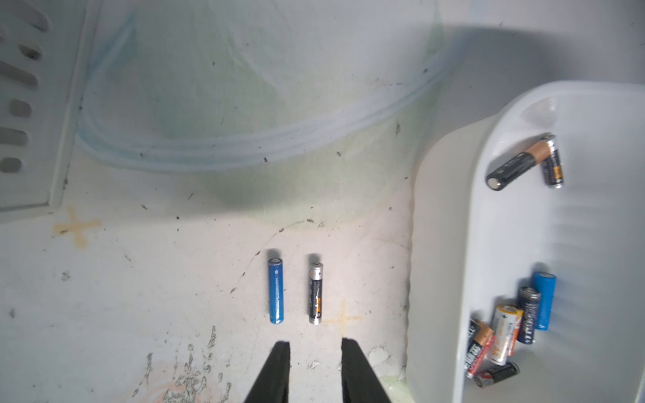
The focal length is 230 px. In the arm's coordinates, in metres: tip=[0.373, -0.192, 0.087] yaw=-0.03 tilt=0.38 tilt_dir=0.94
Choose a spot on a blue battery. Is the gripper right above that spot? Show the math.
Blue battery: pixel (276, 292)
Going straight down, the gripper lands at: (294, 269)
Error right in the image ≈ -0.015 m
Error up in the image ≈ -0.011 m
Image right, in the arm's axes = (cos(yaw), sin(yaw)) = (cos(-0.03), sin(-0.03)) = (1.000, -0.030)
Image up, in the arm's axes = (-sin(yaw), cos(yaw)) = (0.030, 1.000)
Move = error right × image right + error up × image up = -0.015 × (1.000, -0.030) + (-0.011) × (0.030, 1.000) = (-0.015, -0.011) m
Goal = tip + move = (0.373, -0.192) + (-0.015, -0.011) = (0.358, -0.203) m
Length of the move = √((-0.015)² + (-0.011)²) = 0.019 m
Lined up (within 0.02 m)? 0.019 < 0.02, so yes
